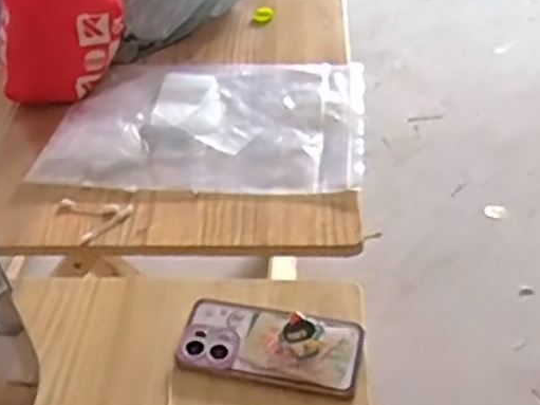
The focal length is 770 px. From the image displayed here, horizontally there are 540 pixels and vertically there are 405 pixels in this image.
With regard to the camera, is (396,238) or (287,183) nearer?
(287,183)

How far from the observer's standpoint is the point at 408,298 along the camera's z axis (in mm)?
1496

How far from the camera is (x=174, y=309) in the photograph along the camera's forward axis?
768 mm

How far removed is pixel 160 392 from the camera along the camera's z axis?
27.28 inches

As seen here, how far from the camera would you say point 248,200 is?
89.9cm

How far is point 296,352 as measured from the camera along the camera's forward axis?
0.698m

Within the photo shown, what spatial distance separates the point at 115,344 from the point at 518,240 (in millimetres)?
1105

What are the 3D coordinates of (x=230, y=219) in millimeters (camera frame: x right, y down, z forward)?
(-45, 19, 879)

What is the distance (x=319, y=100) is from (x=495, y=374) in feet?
2.017

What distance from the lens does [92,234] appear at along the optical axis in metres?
0.864

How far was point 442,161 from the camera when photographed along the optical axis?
6.053ft

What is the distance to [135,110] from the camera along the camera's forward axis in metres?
1.039

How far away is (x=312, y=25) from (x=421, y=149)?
798 mm

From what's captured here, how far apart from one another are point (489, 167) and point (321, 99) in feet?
2.906

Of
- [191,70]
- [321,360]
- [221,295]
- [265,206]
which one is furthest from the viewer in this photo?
[191,70]

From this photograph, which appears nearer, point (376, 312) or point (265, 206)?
point (265, 206)

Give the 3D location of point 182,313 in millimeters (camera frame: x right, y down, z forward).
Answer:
(-86, 108, 759)

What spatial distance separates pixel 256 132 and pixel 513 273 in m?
0.752

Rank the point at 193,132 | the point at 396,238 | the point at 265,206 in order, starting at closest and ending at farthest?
the point at 265,206
the point at 193,132
the point at 396,238

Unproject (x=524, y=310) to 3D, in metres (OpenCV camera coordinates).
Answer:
(0.456, 0.191, 1.461)

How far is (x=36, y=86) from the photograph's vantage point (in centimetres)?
106.7

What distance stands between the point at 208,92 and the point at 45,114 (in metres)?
0.252

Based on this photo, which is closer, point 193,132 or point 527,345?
point 193,132
